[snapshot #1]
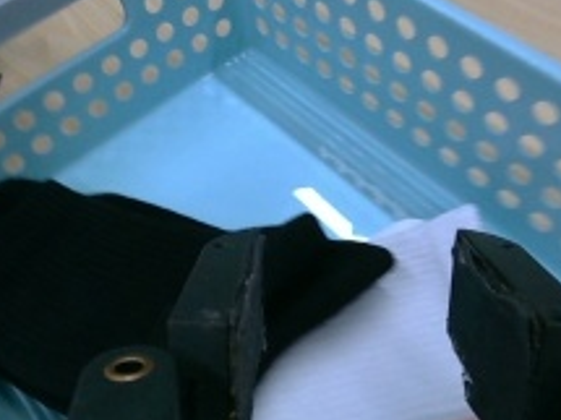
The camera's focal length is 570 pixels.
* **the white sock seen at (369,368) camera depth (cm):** 18
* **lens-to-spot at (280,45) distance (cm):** 28
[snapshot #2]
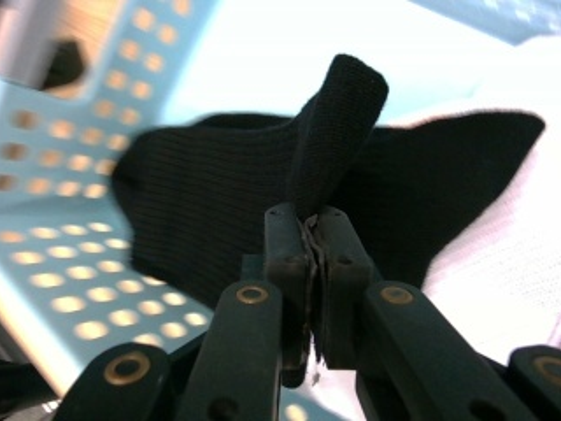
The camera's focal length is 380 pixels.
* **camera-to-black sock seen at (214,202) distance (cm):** 17
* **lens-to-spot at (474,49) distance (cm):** 15
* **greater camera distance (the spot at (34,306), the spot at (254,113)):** spot at (254,113)
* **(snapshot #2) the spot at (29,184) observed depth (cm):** 17
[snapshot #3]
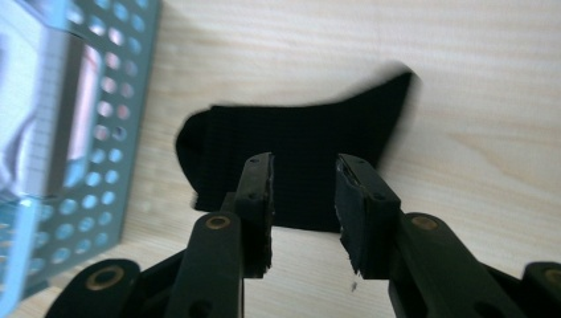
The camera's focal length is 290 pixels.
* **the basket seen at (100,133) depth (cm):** 18
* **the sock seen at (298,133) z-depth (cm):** 19
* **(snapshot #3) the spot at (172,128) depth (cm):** 21
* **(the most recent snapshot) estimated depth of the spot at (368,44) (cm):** 18
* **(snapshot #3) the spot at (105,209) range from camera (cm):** 20
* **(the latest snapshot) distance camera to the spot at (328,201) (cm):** 19
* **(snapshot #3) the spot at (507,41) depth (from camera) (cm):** 17
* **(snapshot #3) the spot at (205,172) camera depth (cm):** 20
